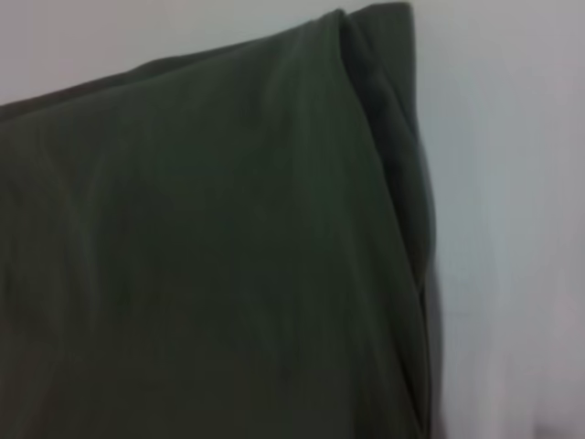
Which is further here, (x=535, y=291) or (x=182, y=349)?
(x=182, y=349)

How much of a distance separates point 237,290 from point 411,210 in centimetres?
9.1

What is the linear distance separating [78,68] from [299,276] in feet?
0.668

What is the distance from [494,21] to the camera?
0.254 m

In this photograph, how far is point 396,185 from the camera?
0.247m

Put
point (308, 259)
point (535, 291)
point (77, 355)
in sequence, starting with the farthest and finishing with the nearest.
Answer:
point (77, 355) > point (308, 259) > point (535, 291)

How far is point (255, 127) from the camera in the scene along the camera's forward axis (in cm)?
28.1

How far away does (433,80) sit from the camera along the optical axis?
0.841 feet

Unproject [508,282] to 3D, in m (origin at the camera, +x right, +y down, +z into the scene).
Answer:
(0.086, 0.025, 0.226)

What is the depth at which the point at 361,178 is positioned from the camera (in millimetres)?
251

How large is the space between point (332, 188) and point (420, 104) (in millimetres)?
56

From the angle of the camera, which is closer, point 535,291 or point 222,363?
point 535,291

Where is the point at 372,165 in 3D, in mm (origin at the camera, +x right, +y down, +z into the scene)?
(34, -25, 250)

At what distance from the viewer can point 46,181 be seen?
0.330m

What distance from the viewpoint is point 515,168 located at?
236 millimetres

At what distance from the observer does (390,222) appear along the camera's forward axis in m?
0.243

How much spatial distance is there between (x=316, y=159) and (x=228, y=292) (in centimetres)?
7.7

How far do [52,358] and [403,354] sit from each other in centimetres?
19.0

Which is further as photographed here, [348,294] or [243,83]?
[243,83]

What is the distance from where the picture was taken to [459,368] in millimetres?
226

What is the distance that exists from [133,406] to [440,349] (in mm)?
152

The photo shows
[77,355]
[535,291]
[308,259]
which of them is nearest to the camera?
[535,291]

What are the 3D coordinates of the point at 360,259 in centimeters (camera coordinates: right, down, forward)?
(2.8, 1.7, 24.4)
